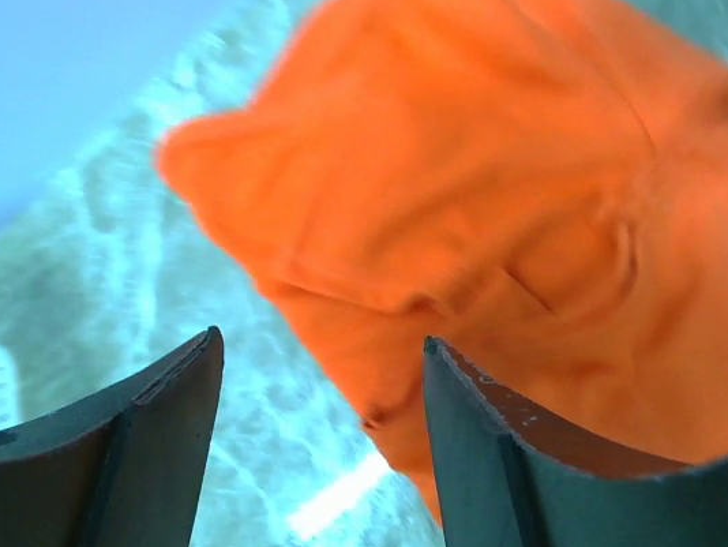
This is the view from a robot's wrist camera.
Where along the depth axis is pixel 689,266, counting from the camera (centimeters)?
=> Around 21.1cm
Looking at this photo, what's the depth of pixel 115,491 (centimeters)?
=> Around 8.0cm
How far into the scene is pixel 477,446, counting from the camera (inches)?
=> Around 3.6in
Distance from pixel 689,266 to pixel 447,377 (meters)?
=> Around 0.146m
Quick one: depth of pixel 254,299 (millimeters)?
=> Around 282mm
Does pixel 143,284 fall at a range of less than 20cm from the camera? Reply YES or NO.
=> NO
